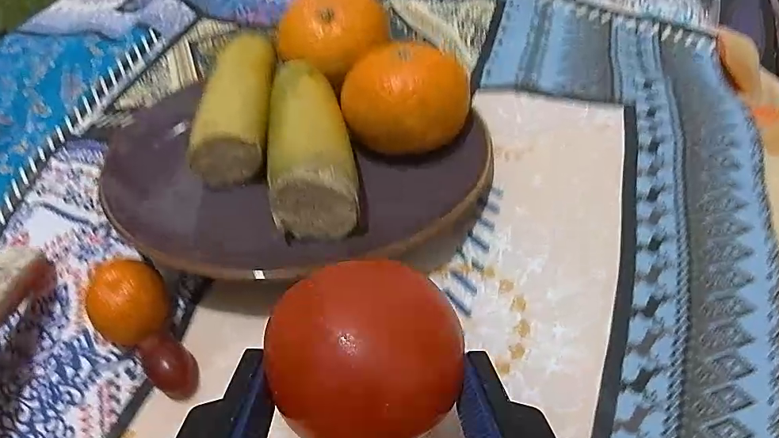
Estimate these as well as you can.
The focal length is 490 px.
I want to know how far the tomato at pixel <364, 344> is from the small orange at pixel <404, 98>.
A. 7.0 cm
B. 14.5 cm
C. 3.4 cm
B
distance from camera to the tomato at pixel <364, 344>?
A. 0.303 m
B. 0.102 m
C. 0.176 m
B
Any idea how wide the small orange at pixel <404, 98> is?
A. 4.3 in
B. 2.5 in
B
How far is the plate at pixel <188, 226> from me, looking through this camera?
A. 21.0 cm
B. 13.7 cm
A
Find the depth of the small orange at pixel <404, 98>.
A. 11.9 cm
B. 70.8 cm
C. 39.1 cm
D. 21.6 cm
D
